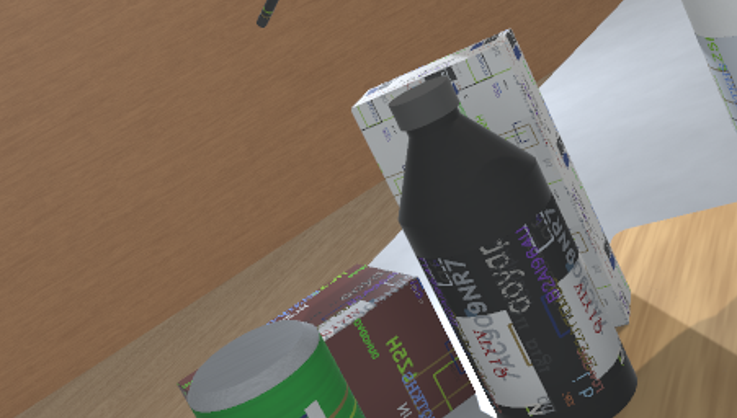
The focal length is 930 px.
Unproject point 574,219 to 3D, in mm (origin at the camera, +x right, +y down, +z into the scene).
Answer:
(106, 5, 496)

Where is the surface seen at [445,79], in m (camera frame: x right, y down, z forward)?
(0.034, -0.059, 0.424)

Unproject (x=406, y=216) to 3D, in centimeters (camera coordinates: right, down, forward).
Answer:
(1.7, 0.3, 43.2)

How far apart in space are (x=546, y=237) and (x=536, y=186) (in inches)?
0.90

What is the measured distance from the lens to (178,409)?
2837 millimetres

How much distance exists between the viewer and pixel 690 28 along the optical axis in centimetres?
102.0

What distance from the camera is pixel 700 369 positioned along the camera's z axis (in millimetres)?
447

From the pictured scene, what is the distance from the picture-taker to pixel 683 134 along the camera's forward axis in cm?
73.7

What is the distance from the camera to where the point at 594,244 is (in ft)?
1.645

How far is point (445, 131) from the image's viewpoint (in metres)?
0.421

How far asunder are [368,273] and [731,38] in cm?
25.3

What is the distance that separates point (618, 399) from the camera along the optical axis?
443mm

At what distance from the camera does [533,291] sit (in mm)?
421

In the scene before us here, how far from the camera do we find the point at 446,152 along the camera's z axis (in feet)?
1.370
